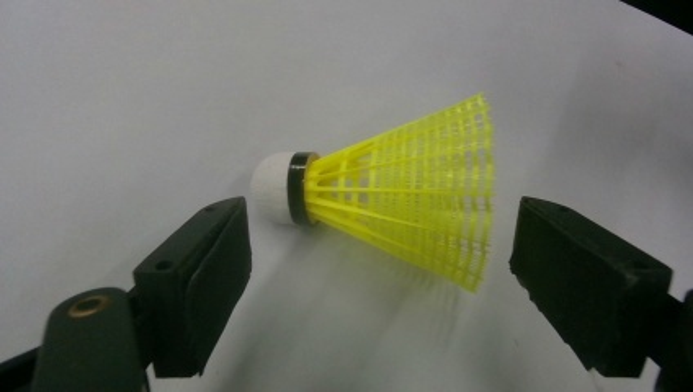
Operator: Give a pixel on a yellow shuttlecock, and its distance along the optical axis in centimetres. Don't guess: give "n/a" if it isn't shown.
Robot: [393, 190], 11 centimeters
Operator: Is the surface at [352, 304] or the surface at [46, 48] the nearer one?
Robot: The surface at [352, 304]
